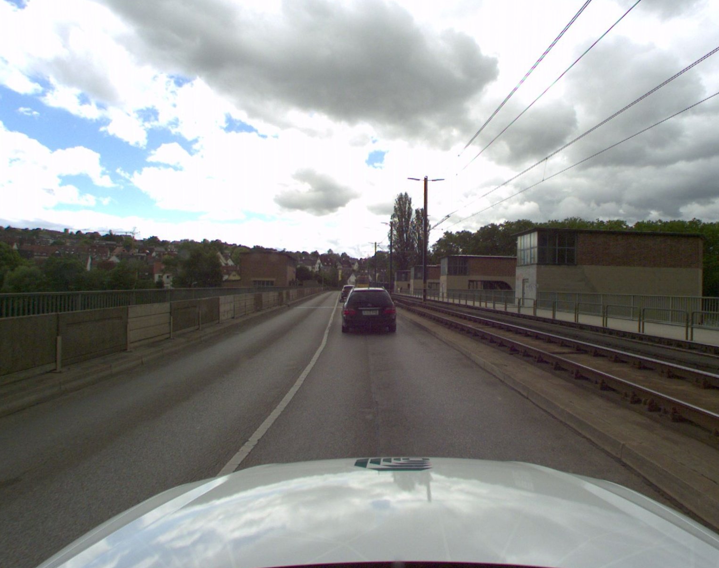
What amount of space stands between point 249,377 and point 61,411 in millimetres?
2703

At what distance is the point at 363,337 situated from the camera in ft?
43.8

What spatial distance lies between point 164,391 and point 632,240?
108 feet

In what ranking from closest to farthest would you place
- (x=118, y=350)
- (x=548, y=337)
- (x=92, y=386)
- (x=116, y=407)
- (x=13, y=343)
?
(x=116, y=407)
(x=13, y=343)
(x=92, y=386)
(x=118, y=350)
(x=548, y=337)

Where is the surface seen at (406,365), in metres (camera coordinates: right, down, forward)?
(0.91, 1.52, 8.66)

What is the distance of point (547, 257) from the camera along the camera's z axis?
30817 millimetres

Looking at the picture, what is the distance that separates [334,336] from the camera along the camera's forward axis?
13.9 metres

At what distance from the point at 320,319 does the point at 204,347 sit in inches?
343

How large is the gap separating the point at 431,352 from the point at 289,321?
10070 mm

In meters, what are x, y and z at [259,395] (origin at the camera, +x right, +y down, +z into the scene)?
(-1.41, 1.57, 6.68)

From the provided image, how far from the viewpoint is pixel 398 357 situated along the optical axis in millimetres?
9554

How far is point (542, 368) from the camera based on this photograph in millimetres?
7849

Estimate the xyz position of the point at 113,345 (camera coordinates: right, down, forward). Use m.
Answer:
(-4.70, 1.16, 9.12)

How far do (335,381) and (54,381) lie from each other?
4.00 metres

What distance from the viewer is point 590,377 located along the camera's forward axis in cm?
665

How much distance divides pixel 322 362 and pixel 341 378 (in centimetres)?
146

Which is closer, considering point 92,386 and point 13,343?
point 13,343

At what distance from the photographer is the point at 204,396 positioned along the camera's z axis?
6.69 m

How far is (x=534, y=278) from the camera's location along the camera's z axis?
3117cm

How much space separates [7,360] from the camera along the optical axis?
6490 mm

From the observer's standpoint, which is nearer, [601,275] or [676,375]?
[676,375]

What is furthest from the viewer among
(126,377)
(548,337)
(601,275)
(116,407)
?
(601,275)
